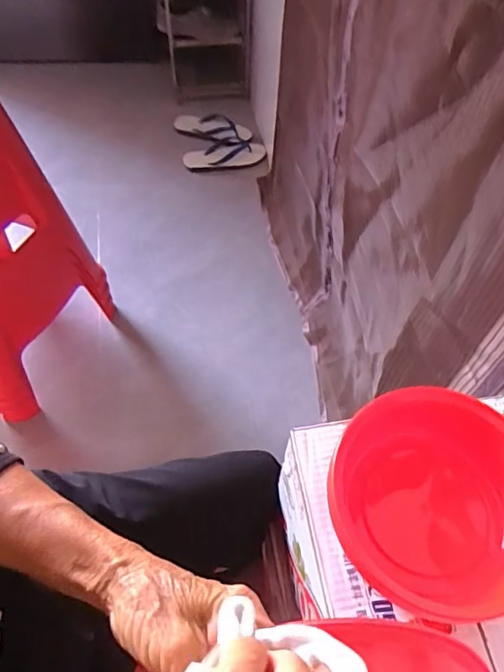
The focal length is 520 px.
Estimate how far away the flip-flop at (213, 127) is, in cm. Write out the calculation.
Opposite edges: (174, 128), (251, 131)
Actual size ≈ 24.6 cm
Size in the image = √((251 − 174)² + (131 − 128)²) = 77 px
Depth = focal length × actual size ÷ size in the image = 520 × 24.6 ÷ 77 = 166.1 cm
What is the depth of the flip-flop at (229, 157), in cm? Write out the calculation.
Opposite edges: (182, 159), (266, 153)
Actual size ≈ 26.6 cm
Size in the image = √((266 − 182)² + (159 − 153)²) = 84 px
Depth = focal length × actual size ÷ size in the image = 520 × 26.6 ÷ 84 = 164.7 cm
